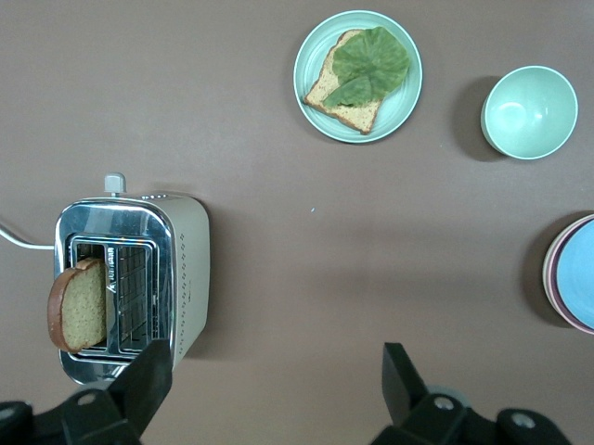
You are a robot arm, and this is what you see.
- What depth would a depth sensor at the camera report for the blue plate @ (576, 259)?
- About 55.5 cm from the camera.
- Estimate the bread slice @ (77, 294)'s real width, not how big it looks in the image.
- roughly 6.8 cm
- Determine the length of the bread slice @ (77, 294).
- Looks like 10.4 cm.
